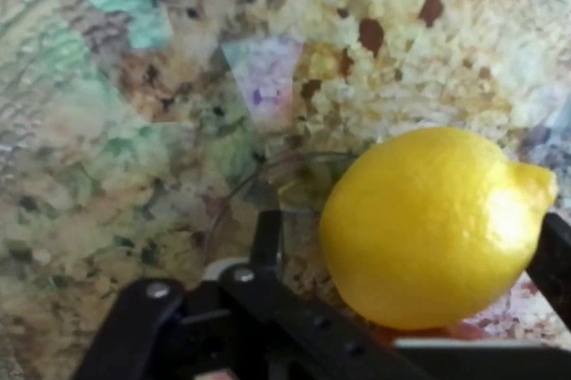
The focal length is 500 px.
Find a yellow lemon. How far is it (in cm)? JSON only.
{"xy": [429, 226], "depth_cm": 13.4}
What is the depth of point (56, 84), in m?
0.16
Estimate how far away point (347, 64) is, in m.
0.17
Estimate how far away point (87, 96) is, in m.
0.16
